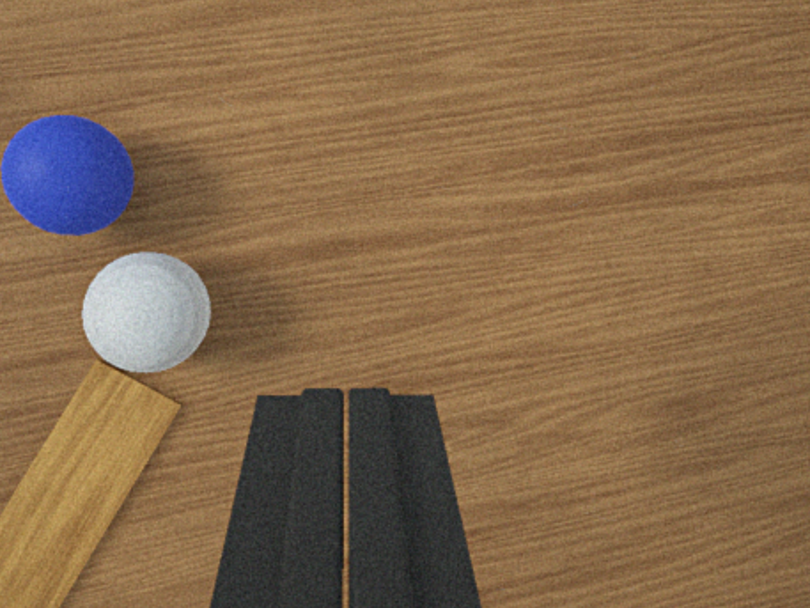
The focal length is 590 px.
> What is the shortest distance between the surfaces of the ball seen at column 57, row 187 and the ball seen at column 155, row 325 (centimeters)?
1 cm
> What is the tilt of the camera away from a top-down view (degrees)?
14°
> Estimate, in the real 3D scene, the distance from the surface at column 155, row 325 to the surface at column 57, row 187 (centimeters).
5 cm
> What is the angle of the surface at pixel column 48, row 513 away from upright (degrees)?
90°
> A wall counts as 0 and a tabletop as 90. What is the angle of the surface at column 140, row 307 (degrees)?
79°
